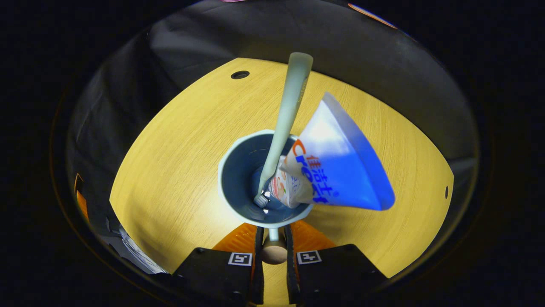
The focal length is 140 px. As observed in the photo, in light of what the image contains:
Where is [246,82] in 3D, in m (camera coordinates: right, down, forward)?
(-0.068, -0.218, 0.296)

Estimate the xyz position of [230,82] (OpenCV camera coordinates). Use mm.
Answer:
(-113, -222, 299)

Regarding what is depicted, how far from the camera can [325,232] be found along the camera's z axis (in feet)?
0.52

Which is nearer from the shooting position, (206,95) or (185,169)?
(185,169)

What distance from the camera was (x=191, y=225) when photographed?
0.16m

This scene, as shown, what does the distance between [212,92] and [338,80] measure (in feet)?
1.13

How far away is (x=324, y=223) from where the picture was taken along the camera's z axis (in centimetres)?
16.5

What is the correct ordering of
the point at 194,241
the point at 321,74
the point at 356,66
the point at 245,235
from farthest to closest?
1. the point at 321,74
2. the point at 356,66
3. the point at 194,241
4. the point at 245,235

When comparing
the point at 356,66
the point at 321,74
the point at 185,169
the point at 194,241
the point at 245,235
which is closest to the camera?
the point at 245,235

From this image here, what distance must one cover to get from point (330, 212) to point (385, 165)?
15.2 cm

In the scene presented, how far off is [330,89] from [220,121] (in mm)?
270

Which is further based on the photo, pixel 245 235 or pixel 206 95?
pixel 206 95

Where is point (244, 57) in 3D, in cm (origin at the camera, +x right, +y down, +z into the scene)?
(-11.2, -43.2, 37.9)

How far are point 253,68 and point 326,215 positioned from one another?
1.494 feet

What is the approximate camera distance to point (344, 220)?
0.536 ft

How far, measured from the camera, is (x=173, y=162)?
0.21m

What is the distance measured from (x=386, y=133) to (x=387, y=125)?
1.29 inches

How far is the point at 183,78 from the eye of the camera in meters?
0.52

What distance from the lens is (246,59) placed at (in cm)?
36.9

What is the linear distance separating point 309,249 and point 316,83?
14.35 inches

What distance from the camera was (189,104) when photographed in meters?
0.27

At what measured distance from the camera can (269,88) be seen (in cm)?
28.1

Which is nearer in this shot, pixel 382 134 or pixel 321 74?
pixel 382 134
